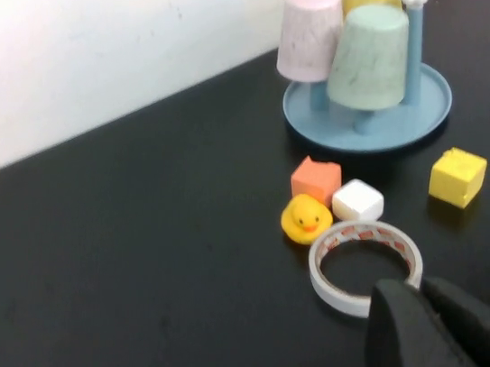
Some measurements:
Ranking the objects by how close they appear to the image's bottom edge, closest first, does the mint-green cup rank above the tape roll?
no
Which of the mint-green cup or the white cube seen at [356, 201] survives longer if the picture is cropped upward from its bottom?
the mint-green cup
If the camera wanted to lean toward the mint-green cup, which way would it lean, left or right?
right
